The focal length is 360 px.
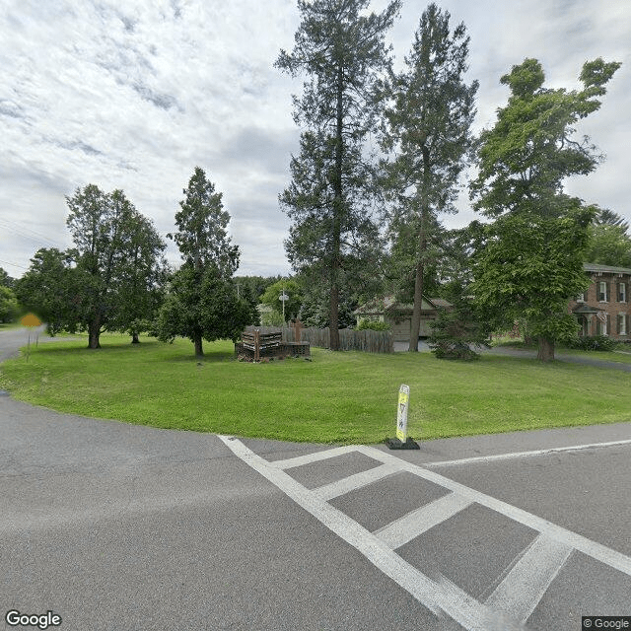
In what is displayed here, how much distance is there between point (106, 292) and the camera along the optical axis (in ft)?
78.4

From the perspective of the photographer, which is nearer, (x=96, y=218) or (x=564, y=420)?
(x=564, y=420)

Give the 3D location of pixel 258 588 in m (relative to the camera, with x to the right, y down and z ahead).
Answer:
(-0.42, 2.00, 2.66)

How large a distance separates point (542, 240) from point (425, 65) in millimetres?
11644

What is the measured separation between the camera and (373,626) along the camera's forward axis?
92.6 inches

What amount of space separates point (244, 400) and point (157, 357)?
1197 centimetres

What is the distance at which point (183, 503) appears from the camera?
3934 mm

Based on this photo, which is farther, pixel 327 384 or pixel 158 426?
pixel 327 384

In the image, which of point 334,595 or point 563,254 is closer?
point 334,595

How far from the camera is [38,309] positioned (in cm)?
1611

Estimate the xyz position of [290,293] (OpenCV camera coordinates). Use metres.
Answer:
(-4.16, -3.67, 60.06)

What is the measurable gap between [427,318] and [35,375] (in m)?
31.6

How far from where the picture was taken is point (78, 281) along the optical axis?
22.3 m

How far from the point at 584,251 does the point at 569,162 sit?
454cm

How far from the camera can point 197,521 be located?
140 inches

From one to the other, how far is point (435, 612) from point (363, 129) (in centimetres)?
2095

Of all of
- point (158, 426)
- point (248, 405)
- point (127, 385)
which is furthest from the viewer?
point (127, 385)

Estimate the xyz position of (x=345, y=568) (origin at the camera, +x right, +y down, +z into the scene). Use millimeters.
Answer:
(241, 2026, 2906)

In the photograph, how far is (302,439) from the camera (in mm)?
6199

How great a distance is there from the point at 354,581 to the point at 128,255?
1043 inches

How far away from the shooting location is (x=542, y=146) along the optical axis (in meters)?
18.2

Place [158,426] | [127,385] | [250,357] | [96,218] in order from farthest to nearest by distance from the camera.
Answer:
[96,218]
[250,357]
[127,385]
[158,426]

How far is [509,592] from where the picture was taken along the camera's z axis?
105 inches
